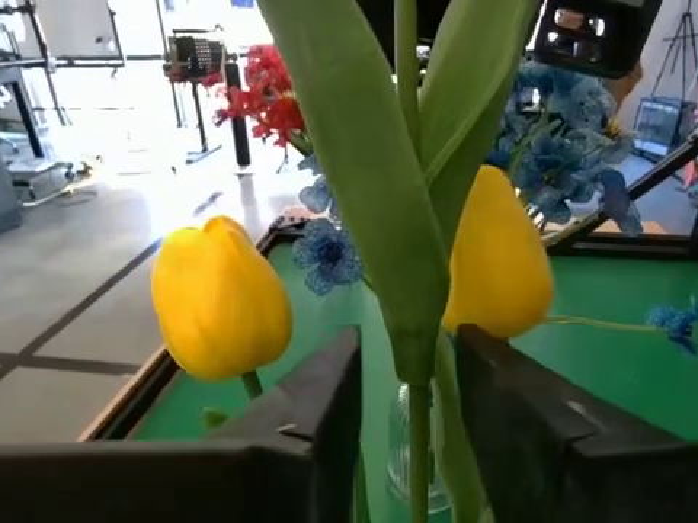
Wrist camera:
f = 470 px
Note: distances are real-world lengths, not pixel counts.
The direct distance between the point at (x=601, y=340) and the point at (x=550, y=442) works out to 604 mm.
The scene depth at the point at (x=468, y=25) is 94 mm.
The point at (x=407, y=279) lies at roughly 93 mm from the camera.
